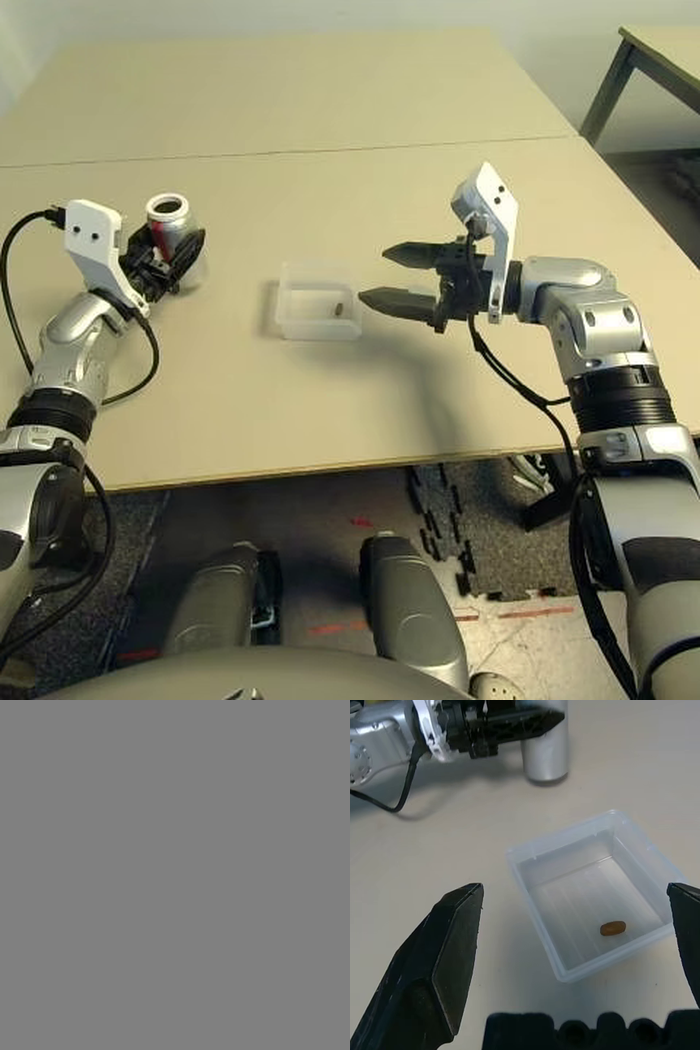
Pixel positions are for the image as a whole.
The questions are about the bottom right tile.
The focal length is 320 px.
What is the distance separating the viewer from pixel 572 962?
9.31 inches

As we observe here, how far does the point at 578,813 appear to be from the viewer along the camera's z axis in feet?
1.136

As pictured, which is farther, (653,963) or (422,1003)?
(653,963)

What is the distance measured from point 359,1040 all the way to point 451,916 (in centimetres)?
4.2

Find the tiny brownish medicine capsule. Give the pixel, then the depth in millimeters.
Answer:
[612, 929], 242 millimeters

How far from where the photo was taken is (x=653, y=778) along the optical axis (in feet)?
1.200

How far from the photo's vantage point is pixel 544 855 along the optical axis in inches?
11.00

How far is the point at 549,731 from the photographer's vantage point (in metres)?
0.322

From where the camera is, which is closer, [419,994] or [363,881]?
[419,994]

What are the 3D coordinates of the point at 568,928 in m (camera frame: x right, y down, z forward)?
(0.034, 0.042, 0.257)

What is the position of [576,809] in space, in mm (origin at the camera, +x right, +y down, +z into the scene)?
(56, -73, 352)

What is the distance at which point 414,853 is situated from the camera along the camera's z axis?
35.0 centimetres

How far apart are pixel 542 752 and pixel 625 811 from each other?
0.108m

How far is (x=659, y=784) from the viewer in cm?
35.5

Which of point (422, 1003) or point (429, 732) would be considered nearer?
point (422, 1003)

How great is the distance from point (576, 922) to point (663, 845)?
115 mm

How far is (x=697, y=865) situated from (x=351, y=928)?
30.9 centimetres

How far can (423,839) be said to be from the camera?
0.363 m
